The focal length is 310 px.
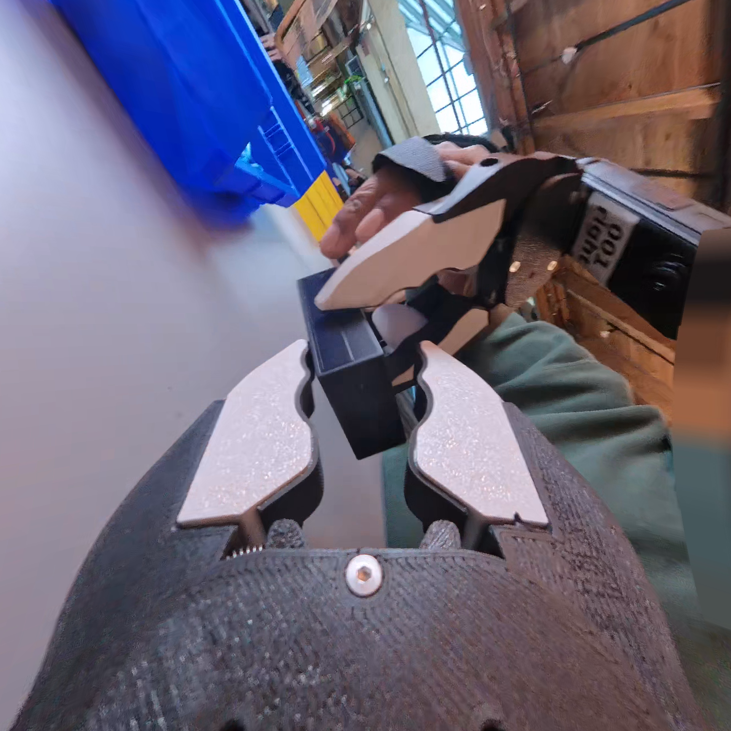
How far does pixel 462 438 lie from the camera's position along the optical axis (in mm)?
80

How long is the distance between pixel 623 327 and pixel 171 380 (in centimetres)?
577.4

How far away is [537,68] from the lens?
3.671m

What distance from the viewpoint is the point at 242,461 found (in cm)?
7.3

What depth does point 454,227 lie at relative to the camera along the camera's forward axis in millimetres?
125

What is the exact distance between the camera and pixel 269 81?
37.9 cm

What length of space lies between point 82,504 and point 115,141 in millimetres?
236

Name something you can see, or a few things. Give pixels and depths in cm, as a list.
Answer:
- yellow bin (320, 205): 70.8 cm
- switch (356, 407): 11.6 cm
- blue bin (190, 99): 22.5 cm
- grey table (98, 316): 14.0 cm

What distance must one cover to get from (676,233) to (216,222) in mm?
318

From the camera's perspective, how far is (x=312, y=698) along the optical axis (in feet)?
0.126

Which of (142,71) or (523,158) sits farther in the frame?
(142,71)

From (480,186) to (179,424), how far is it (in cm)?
17.2

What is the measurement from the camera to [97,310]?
14.1cm

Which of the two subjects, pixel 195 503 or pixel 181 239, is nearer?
pixel 195 503

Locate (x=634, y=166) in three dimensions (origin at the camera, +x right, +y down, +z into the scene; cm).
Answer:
(282.0, -208.4, 321.9)

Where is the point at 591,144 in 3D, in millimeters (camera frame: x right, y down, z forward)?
(2580, -2528, 3508)

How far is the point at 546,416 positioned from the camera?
0.343 metres

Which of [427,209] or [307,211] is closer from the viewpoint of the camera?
[427,209]
